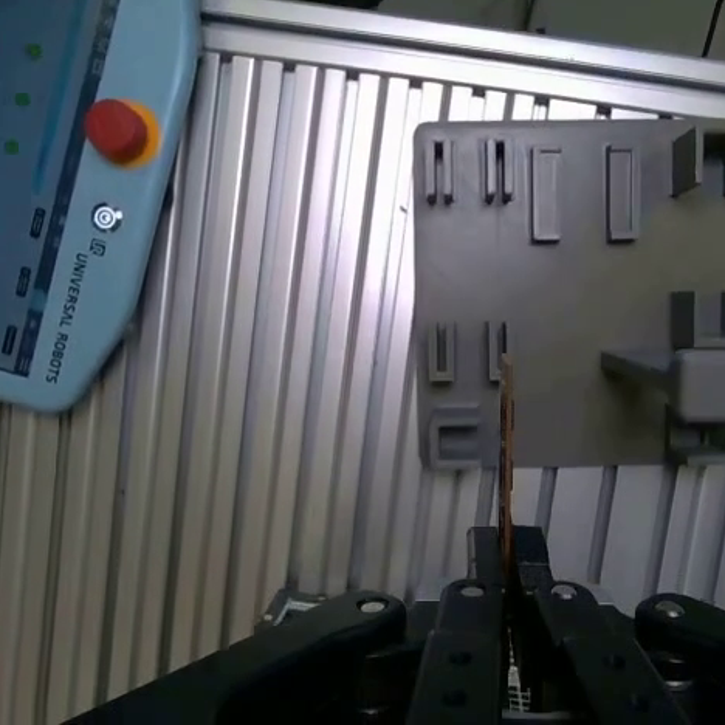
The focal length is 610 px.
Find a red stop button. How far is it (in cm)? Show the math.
Pixel: (116, 129)
Endpoints: (97, 149), (135, 111)
Span in pixels = √((135 - 97)² + (149 - 111)²) = 54 px
Actual span ≈ 2.9 cm
Distance from the camera = focal length · actual span / span in pixels = 610 · 2.9 / 54 = 32.8 cm
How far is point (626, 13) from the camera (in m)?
1.144
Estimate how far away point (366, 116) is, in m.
0.382
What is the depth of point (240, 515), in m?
0.401
